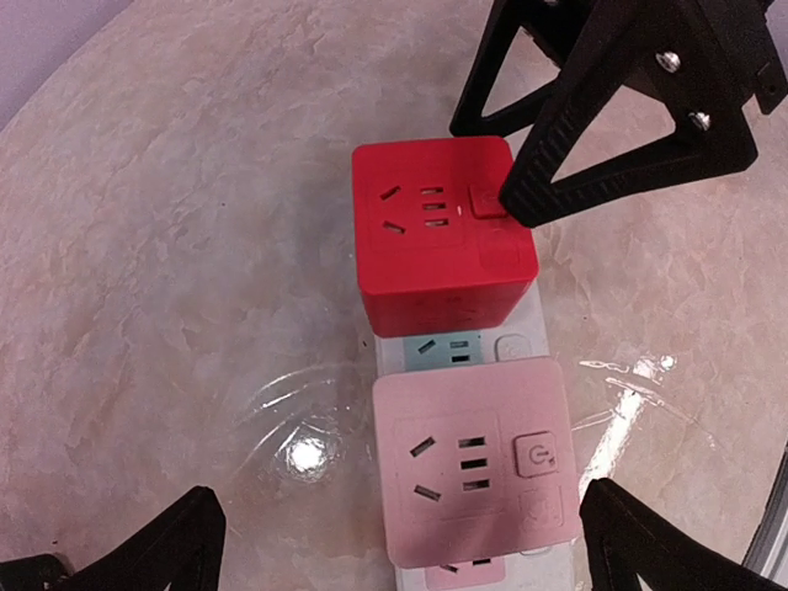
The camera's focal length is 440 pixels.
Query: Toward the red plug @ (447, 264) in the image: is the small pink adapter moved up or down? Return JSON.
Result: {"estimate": "up"}
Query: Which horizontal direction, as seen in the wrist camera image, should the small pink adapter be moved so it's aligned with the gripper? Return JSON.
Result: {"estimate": "left"}
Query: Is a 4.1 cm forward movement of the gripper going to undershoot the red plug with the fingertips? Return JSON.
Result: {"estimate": true}
